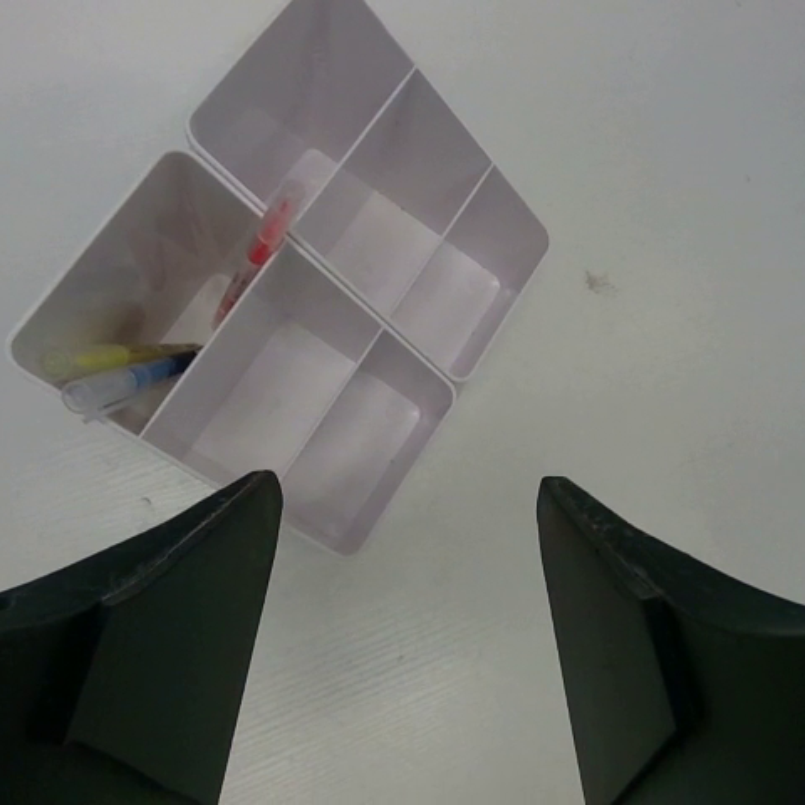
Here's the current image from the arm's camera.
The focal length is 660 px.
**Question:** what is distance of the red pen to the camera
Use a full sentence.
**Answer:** The picture puts the red pen at a depth of 23.3 centimeters.

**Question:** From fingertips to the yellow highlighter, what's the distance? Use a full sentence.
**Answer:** Distance from the claw tips to the yellow highlighter is estimated at 15.8 centimeters.

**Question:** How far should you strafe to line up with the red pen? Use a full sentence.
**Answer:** The TCP must translate sideways to align with the red pen, by 4.8 centimeters to the left.

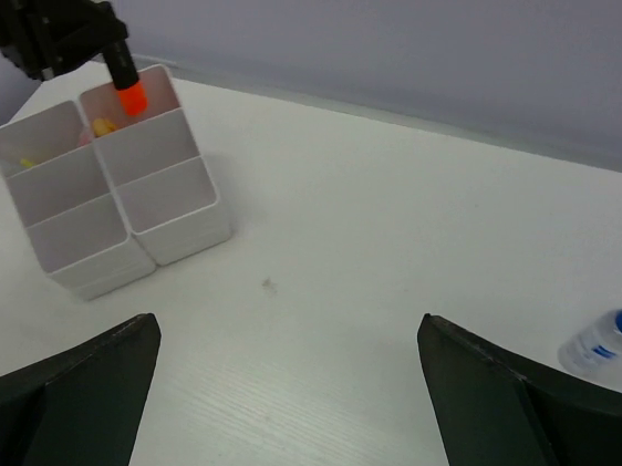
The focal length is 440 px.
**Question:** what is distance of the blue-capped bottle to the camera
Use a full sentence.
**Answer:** The picture puts the blue-capped bottle at a depth of 31.5 centimeters.

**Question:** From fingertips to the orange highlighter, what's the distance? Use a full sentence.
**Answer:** Distance from the claw tips to the orange highlighter is estimated at 33.7 centimeters.

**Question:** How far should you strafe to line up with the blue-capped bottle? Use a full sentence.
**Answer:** The TCP must translate sideways to align with the blue-capped bottle, by 24.1 centimeters to the right.

